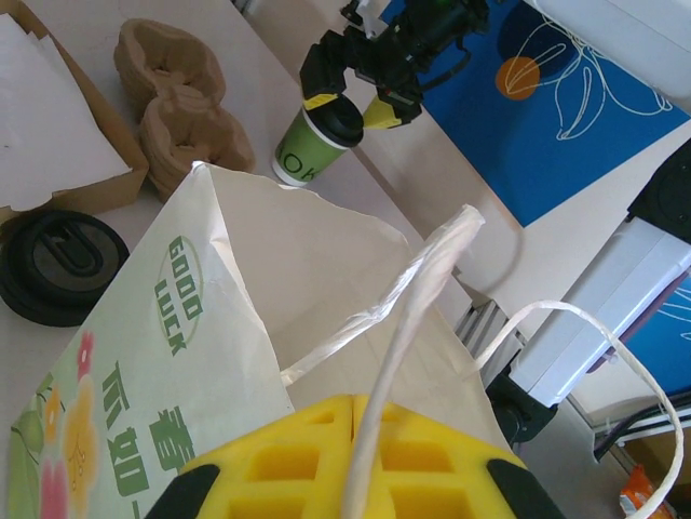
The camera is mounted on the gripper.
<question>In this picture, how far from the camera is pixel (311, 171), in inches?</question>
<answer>approximately 22.5in</answer>
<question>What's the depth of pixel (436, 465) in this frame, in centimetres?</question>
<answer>approximately 7.0cm</answer>
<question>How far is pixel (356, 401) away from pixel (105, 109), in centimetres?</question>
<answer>approximately 43.2cm</answer>
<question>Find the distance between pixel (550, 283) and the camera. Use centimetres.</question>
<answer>approximately 70.8cm</answer>
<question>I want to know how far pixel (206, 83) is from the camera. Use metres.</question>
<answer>approximately 0.487m</answer>
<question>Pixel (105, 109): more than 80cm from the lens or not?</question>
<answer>no</answer>
